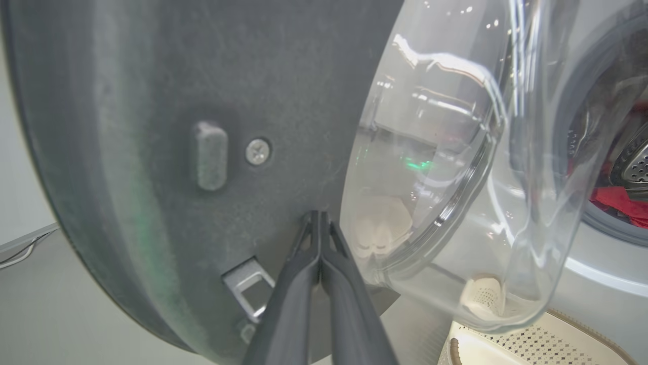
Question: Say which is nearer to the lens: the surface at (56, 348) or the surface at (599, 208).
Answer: The surface at (599, 208) is the nearer one.

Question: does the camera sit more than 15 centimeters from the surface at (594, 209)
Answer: yes

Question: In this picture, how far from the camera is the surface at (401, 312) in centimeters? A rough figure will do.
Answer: The depth is 48 centimeters.

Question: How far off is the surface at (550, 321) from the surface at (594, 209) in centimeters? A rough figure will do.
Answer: Around 20 centimeters.

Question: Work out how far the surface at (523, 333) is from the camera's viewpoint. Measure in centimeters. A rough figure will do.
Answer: Somewhere near 41 centimeters.

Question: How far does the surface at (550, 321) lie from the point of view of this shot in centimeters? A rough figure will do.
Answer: It's roughly 38 centimeters from the lens.

